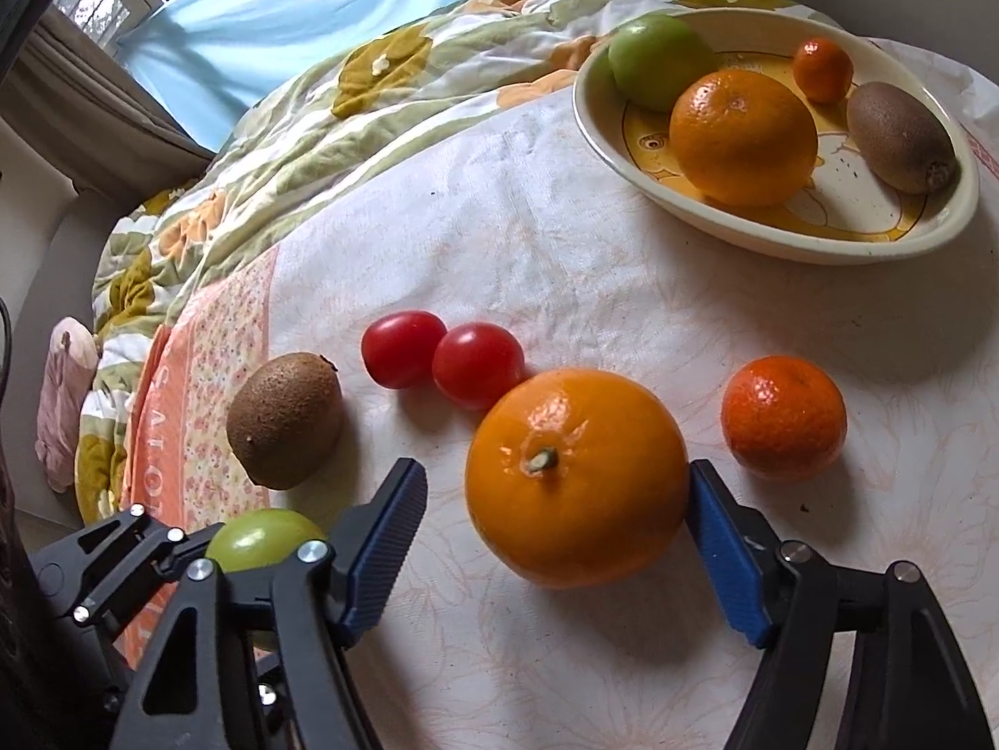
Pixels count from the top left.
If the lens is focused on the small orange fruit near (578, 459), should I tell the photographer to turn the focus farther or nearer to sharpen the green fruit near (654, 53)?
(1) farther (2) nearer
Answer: (1)
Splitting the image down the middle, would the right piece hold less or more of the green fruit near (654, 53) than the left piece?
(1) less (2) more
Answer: (2)
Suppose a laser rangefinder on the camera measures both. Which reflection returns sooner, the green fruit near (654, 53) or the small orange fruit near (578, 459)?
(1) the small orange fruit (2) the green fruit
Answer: (1)
